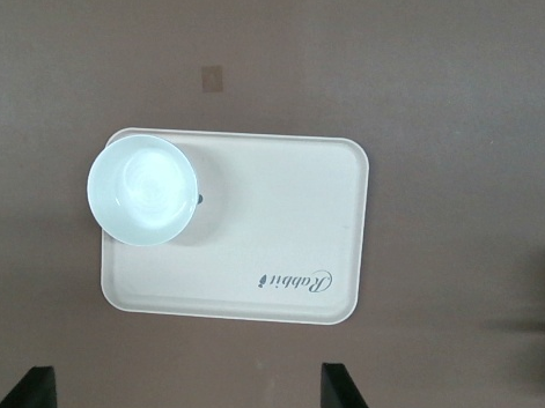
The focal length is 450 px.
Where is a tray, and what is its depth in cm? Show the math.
Position in the image: (267, 250)
Edge pixels: (227, 317), (239, 134)
Span in the image = √((239 − 227)² + (317 − 134)²) = 183 px
True span ≈ 21.8 cm
Depth = focal length × true span / span in the image = 450 × 21.8 / 183 = 53.6 cm
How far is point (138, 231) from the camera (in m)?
0.510
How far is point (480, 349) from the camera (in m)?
0.532
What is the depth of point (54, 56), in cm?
52.2
